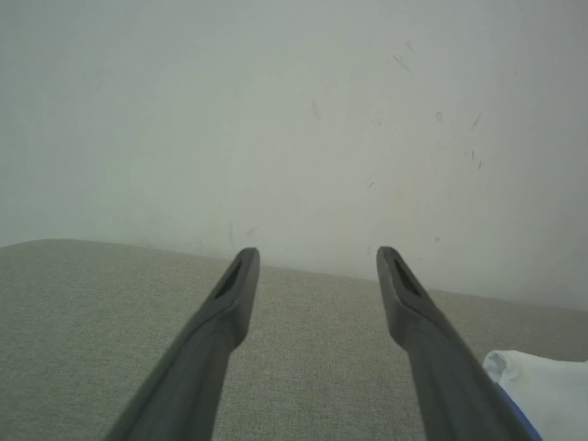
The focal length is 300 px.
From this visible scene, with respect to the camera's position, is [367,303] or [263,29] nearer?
[367,303]

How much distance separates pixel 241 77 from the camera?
47.4cm

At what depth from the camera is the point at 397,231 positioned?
0.541 metres

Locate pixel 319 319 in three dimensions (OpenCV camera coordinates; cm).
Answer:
(2.7, 10.3, 31.7)

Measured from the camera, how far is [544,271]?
544 mm

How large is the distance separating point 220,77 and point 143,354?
39.7cm

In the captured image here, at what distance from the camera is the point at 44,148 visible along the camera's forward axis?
21.70 inches

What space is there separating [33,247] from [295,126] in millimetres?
399

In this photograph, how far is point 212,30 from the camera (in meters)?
0.455

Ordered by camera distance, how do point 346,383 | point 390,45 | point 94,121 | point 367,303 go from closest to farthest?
point 346,383, point 367,303, point 390,45, point 94,121

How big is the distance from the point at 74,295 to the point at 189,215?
253mm

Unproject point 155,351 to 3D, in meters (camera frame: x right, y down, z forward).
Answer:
(-0.117, 0.112, 0.272)

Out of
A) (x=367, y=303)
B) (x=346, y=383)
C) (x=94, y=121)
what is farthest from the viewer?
(x=94, y=121)

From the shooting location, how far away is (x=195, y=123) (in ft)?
1.667

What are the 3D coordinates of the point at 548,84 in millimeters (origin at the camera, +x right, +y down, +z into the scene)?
(410, -221, 426)

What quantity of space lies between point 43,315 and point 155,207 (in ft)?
0.947

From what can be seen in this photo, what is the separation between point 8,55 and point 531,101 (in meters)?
0.850

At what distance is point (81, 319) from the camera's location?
306 mm

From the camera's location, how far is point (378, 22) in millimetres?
425

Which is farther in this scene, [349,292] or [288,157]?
[288,157]

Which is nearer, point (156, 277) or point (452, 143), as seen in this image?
point (156, 277)

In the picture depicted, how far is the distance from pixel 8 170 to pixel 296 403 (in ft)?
2.158

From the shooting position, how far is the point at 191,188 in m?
0.552
